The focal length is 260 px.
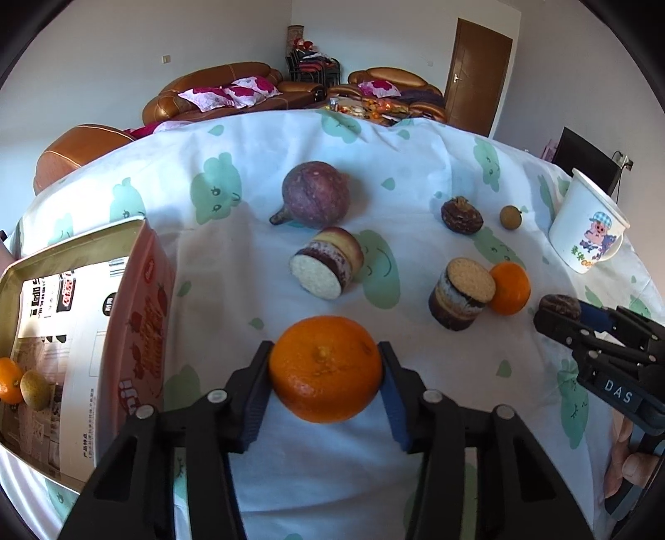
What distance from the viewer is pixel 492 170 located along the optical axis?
0.730ft

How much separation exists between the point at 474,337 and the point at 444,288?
40 millimetres

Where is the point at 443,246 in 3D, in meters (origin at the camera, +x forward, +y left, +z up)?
(0.185, -0.093, 0.029)

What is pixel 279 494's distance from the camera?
77 mm

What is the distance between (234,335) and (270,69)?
148.46 inches

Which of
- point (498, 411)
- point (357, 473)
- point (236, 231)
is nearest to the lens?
point (498, 411)

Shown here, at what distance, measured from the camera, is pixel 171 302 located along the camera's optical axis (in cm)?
13.8

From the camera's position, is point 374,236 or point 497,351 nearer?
point 497,351

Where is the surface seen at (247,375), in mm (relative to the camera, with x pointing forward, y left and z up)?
(86, 29, -34)

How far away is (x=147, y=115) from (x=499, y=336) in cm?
268.9

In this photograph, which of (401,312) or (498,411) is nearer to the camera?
(498,411)

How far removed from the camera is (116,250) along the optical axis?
0.133m

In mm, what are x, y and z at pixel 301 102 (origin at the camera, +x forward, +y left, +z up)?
(2368, 276, 2076)

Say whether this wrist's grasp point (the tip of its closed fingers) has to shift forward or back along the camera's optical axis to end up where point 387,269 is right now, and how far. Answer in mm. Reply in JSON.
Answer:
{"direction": "forward", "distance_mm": 35}

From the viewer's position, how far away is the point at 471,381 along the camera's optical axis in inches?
4.61

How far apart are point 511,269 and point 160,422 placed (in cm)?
19.3

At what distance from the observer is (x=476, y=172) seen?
0.711 ft

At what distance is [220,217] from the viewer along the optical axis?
176 millimetres

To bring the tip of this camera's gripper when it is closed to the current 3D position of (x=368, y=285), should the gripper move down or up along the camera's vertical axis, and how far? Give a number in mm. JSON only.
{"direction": "up", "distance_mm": 34}

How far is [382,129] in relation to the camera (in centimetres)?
20.0

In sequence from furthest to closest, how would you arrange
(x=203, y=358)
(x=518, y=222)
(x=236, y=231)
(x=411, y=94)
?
1. (x=411, y=94)
2. (x=518, y=222)
3. (x=236, y=231)
4. (x=203, y=358)

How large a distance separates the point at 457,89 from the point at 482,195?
424.5 centimetres

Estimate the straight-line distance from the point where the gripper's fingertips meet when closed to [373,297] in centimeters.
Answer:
4.4

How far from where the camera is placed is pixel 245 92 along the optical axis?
1868mm

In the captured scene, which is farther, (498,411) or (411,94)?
(411,94)

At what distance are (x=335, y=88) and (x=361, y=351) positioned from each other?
3568 millimetres

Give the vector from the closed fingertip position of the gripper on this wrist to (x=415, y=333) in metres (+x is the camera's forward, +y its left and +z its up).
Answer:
(0.006, -0.051, 0.007)
